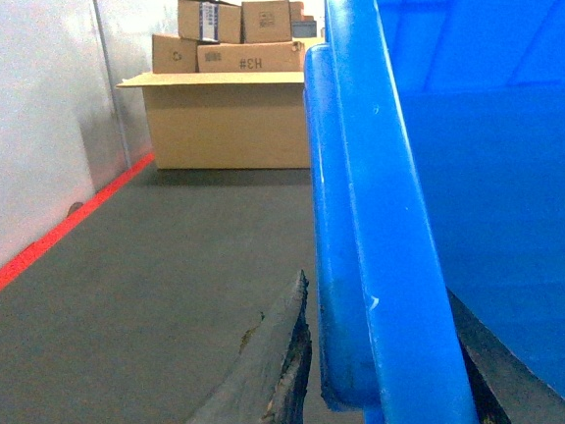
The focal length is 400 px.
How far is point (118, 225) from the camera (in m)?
0.778
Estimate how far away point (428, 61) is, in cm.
26.9
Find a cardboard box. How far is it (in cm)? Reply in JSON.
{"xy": [210, 21], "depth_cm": 99.0}
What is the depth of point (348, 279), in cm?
7.9
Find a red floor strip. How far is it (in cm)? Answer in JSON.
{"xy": [21, 262], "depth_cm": 67.0}
